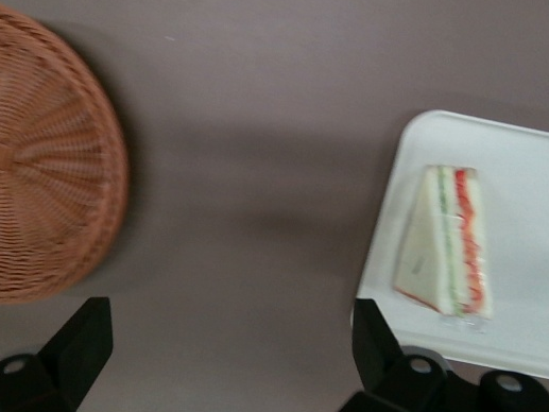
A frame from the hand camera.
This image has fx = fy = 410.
Input: Judging by the image, how wide do you think the sandwich seen at <447, 243> is? (Unit: millimeters) No need to be exact.
Output: Close to 81 mm.
Input: What is the longest dimension of the sandwich seen at <447, 243>? (Unit: millimeters) No need to be exact.
Output: My estimate is 141 mm.
Input: How far off is the sandwich seen at <447, 243> from whoever took this picture? (Unit: millimeters) No need to be exact.
Output: Estimated at 370 mm.
